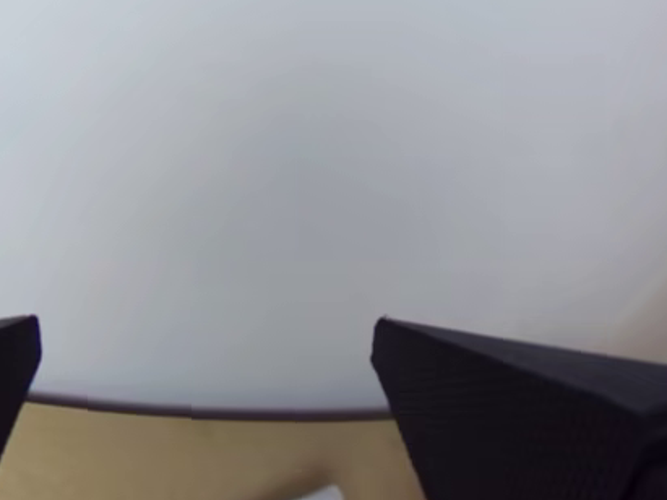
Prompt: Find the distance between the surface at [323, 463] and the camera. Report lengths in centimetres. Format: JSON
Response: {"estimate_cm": 69.0}

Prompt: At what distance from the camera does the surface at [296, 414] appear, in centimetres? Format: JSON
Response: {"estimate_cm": 76.5}

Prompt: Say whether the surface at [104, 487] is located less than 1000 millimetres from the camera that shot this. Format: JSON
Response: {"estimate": true}

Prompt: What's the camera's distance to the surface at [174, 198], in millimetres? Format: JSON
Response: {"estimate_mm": 422}

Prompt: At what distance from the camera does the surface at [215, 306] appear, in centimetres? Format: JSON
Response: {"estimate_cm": 53.1}

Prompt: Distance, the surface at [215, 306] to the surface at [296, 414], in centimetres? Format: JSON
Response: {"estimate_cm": 30.1}

